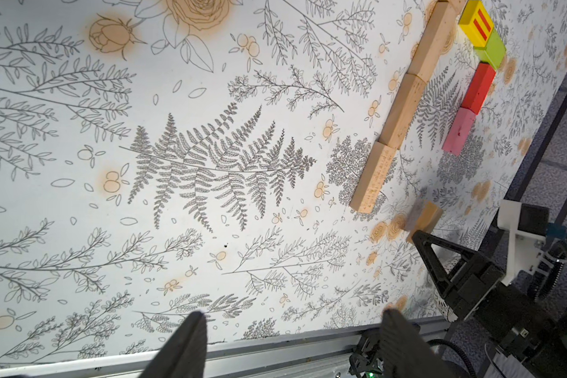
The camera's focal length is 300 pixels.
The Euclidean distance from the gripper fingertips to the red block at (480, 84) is 42.7 centimeters.
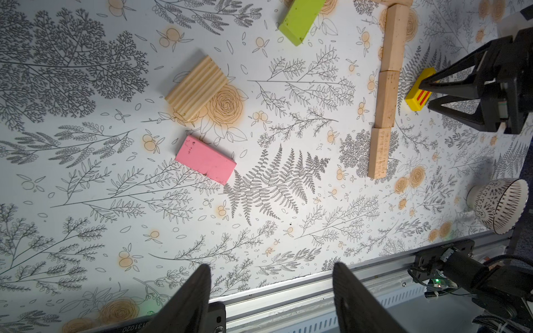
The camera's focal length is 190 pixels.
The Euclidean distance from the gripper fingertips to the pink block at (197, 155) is 14.5 centimeters.
